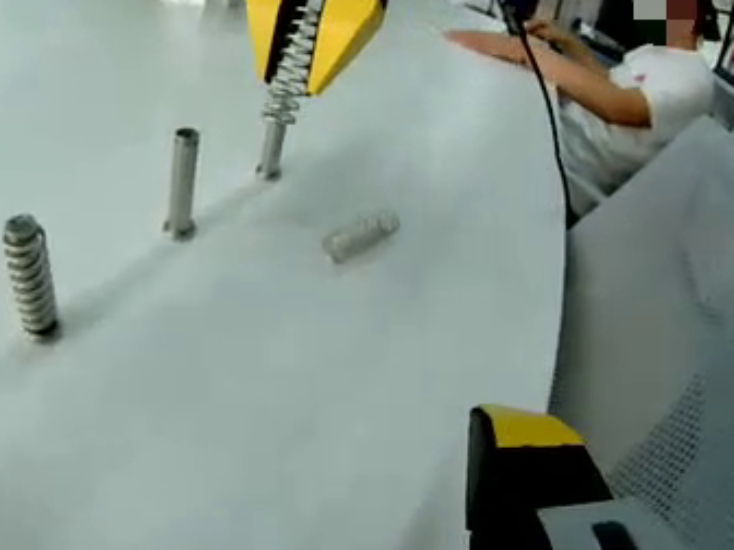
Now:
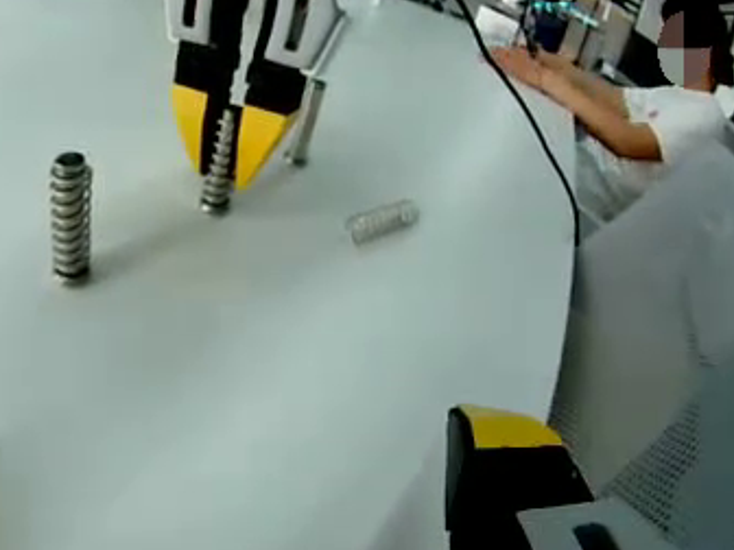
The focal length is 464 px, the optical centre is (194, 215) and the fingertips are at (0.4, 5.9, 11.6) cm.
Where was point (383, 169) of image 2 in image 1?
[361, 177]
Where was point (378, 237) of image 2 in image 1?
[359, 253]
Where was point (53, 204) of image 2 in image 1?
[10, 269]
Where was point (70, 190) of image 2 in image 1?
[25, 255]
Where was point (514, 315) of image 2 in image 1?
[506, 320]
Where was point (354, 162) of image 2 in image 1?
[330, 173]
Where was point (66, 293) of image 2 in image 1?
[39, 347]
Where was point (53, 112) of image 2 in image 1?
[24, 144]
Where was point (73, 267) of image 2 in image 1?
[40, 324]
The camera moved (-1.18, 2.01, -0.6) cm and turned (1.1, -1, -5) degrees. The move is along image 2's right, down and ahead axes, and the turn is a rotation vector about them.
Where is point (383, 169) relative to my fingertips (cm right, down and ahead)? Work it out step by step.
Same point in image 1: (361, 177)
Lens distortion: too large to triangulate
Estimated depth ≈ 32.6 cm
Right of the camera ≈ 14.2 cm
Down from the camera ≈ -3.5 cm
From the fingertips = (right, down, depth) − fingertips = (14.2, -3.5, 32.6) − (0.4, 5.9, 11.6) = (13.8, -9.4, 21.0) cm
Would the fingertips close on that exact spot? no
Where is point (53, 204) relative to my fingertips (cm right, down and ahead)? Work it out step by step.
Same point in image 1: (10, 269)
Lens distortion: small
Corrected for the turn = (10, 269) rotated by (-1.1, 1, 5) degrees = (15, 262)
Disparity in y = 262 − 204 = 58 px
Pixels from centre = 262 − 215 = 47 px
Depth = (focal length × move down − pixels from centre × move ahead) ÷ disparity = (464 × 2.01 − 47 × (-0.6)) ÷ 58 = (932.64 − (-28.2)) ÷ 58 = 960.84 ÷ 58 = 16.6 cm
Right of the camera ≈ -5.2 cm
Down from the camera ≈ -0.4 cm
From the fingertips = (right, down, depth) − fingertips = (-5.2, -0.4, 16.6) − (0.4, 5.9, 11.6) = (-5.6, -6.3, 5.0) cm
Would the fingertips close on that exact spot? no
